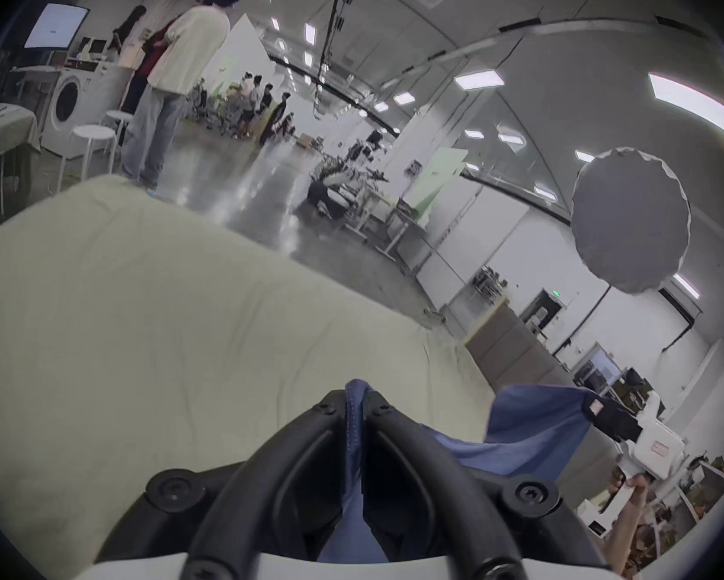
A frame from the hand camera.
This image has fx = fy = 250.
**Question:** Any idea how far the point at (204,147) is from the point at (160,371)?
Options: 6.8 ft | 14.6 ft | 3.1 ft
**Answer:** 14.6 ft

**Question:** Report the depth value at the point at (316,244).
Options: 8.6 ft | 5.5 ft | 13.5 ft | 21.1 ft
**Answer:** 8.6 ft

**Question:** Which is the far one, the point at (252,192) or the point at (225,159)?
Options: the point at (225,159) | the point at (252,192)
**Answer:** the point at (225,159)

**Question:** For this image, determine the depth of the point at (204,147).
Options: 3.7 ft | 6.1 ft | 10.3 ft | 2.2 ft
**Answer:** 10.3 ft

**Question:** How far away does the point at (242,178) sit from the point where this was shot?
Options: 4.7 ft | 9.7 ft
**Answer:** 9.7 ft

**Question:** nearer the camera? the point at (160,371) or the point at (301,234)
Options: the point at (160,371) | the point at (301,234)
**Answer:** the point at (160,371)

**Question:** Now find how far the point at (252,192) is from the point at (301,234).
Options: 3.1 ft | 2.2 ft | 1.0 ft | 1.5 ft
**Answer:** 3.1 ft

